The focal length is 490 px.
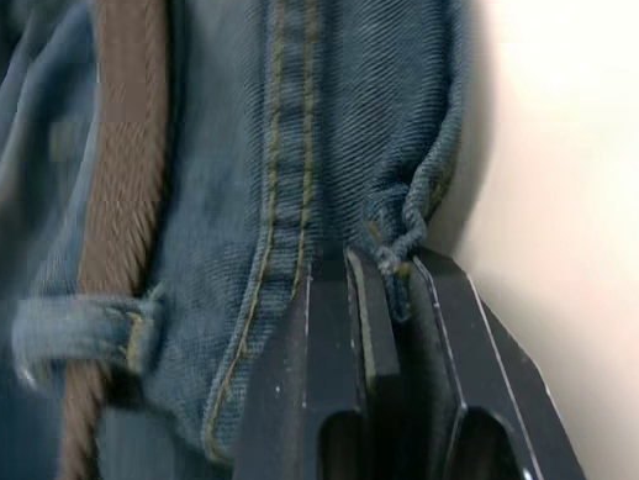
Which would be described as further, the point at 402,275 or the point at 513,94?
the point at 513,94

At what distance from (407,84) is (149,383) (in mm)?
80

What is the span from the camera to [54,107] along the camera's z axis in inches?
8.61

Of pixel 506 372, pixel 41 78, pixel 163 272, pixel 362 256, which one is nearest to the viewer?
pixel 506 372

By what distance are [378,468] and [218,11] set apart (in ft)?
0.36

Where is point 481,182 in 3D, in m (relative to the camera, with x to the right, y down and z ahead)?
(0.034, -0.012, 0.100)

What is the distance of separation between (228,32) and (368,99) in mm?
42

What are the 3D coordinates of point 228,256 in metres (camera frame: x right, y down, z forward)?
(-0.018, 0.003, 0.099)

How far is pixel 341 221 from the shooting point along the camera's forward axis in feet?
0.31

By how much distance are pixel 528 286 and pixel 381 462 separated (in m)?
0.04

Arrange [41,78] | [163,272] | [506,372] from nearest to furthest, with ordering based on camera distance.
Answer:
[506,372], [163,272], [41,78]

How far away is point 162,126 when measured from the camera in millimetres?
131

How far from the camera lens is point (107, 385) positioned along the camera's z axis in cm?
10.6

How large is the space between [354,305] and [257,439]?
2.3 cm

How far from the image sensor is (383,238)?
8.8 cm

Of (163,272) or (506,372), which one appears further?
(163,272)

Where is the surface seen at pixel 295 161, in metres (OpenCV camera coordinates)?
(-0.005, -0.016, 0.097)

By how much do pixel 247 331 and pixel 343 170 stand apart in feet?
0.12

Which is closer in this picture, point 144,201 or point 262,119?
point 262,119

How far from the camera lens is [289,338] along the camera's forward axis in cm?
6.6

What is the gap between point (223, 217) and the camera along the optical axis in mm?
105

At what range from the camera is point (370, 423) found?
60 mm

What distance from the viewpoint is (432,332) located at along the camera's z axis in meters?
0.06
